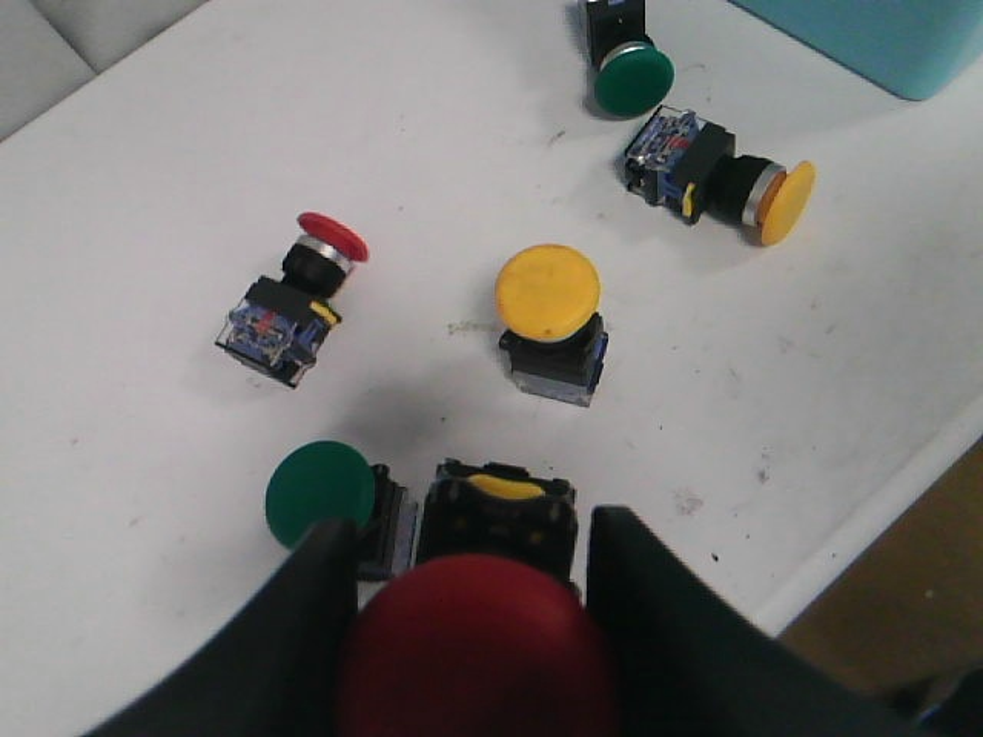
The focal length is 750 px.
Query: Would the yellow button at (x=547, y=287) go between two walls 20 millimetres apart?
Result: No.
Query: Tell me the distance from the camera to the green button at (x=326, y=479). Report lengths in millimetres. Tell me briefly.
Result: About 244 millimetres from the camera.
